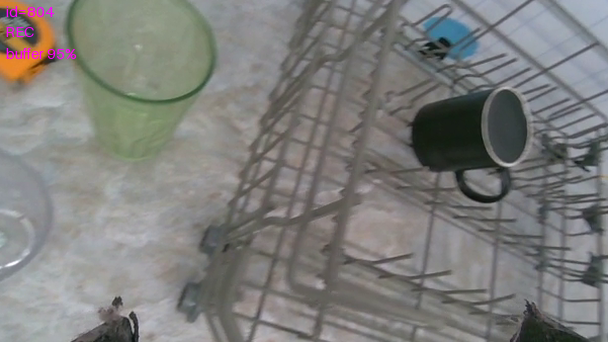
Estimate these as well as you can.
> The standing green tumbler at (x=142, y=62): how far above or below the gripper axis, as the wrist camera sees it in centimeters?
up 3.0
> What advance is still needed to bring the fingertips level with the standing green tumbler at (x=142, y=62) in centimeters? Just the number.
22.9
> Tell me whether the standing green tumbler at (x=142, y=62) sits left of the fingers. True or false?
True
